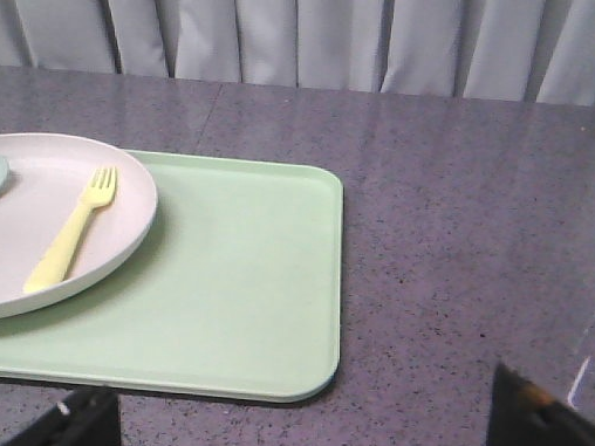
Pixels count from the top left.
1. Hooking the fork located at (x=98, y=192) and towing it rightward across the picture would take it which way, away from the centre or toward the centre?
toward the centre
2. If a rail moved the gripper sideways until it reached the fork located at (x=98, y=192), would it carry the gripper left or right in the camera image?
left
